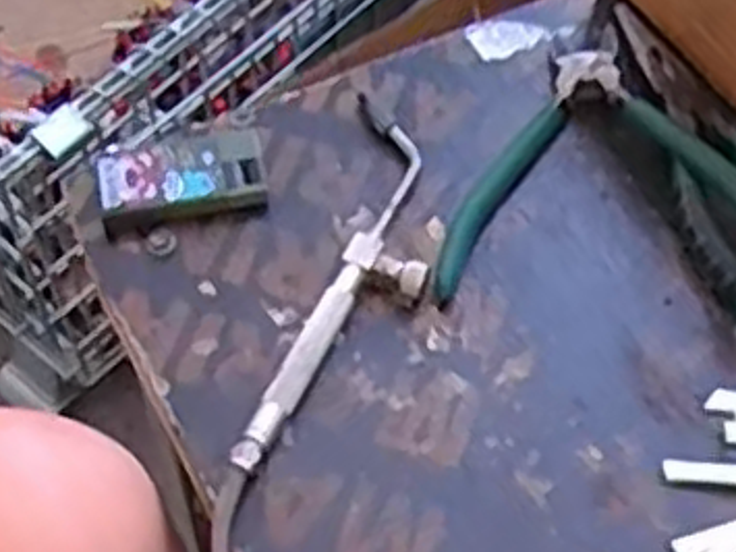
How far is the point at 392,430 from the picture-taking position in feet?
1.415

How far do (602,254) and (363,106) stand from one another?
0.117 meters

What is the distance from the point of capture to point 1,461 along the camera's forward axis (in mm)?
374

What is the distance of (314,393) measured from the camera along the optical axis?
1.419ft

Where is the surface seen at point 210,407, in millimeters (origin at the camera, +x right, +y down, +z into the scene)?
(-57, 47, 434)

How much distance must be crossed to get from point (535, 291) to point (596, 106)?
0.090 metres

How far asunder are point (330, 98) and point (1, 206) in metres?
0.381

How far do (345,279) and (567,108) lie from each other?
4.98 inches

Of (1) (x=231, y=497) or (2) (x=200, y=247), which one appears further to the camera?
(2) (x=200, y=247)

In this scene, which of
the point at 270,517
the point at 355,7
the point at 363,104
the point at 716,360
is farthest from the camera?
the point at 355,7

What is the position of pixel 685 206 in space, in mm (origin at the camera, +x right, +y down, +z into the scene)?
(122, -27, 478)

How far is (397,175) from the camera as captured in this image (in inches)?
19.12

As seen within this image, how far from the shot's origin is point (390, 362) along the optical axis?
444mm

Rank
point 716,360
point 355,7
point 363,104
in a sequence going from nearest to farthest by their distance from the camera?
1. point 716,360
2. point 363,104
3. point 355,7

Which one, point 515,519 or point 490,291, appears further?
point 490,291

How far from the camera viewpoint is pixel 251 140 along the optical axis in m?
0.484

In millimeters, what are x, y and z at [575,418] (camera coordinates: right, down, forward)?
(72, 50, 435)

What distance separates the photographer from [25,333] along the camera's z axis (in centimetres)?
97.0

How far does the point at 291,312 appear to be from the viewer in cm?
45.8

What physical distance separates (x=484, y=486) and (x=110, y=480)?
12.8 centimetres

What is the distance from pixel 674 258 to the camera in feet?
1.553

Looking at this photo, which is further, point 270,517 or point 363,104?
point 363,104

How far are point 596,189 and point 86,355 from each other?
0.572 m
